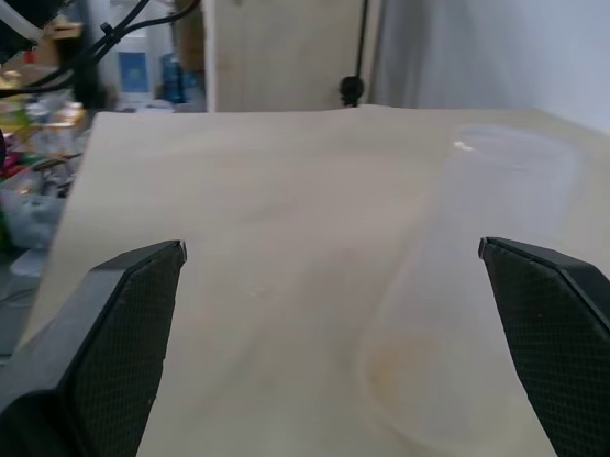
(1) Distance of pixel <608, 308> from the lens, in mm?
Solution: 64 millimeters, roughly.
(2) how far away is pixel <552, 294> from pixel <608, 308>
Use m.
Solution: Roughly 0.009 meters.
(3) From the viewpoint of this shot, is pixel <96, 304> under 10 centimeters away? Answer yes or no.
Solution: yes
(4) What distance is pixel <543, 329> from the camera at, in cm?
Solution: Looks like 7.4 centimeters.
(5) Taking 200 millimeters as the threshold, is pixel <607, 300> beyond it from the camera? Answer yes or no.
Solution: no
